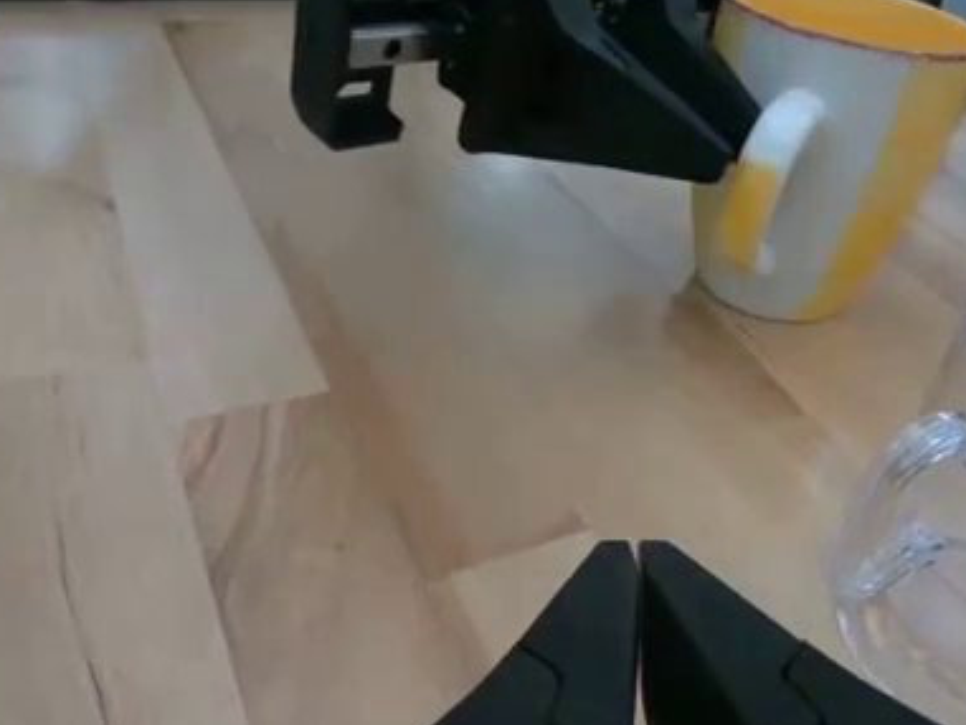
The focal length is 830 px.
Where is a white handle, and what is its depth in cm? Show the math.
Pixel: (784, 125)
Edge pixels: (737, 265), (794, 88)
Size in the image = sqrt((794 - 737)**2 + (265 - 88)**2) = 186 px
Actual size ~ 5.3 cm
Depth = focal length * actual size / size in the image = 830 * 5.3 / 186 = 23.7 cm
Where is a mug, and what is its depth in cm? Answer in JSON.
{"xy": [858, 62], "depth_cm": 23.8}
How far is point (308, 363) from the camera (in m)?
0.26
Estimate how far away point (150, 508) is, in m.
0.20
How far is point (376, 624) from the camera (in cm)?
18.8
